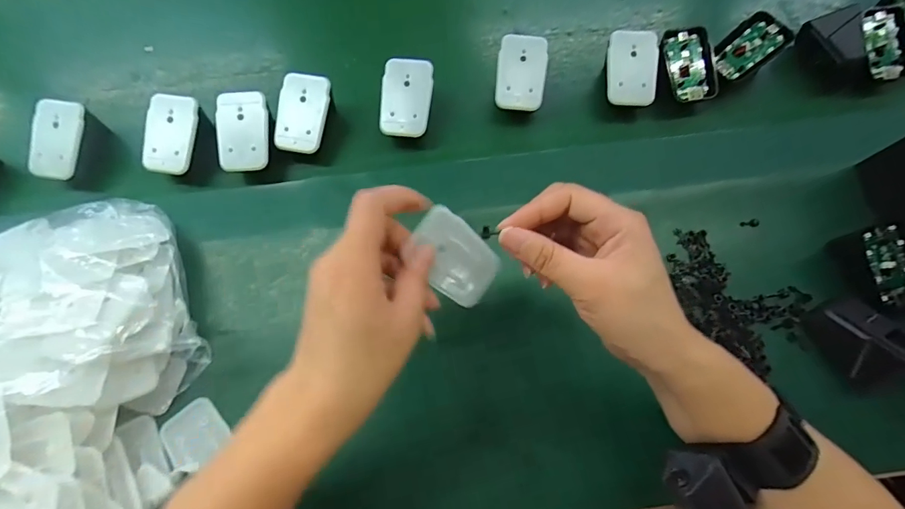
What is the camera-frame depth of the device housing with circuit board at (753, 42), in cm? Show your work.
Edge pixels: (718, 73), (781, 22)
True size across the line of sight ≈ 7.8 cm
Apparent size = √((781 - 718)² + (73 - 22)²) = 81 px
Focal length ≈ 430 px
Distance = focal length · true size / apparent size = 430 · 7.8 / 81 = 41.4 cm
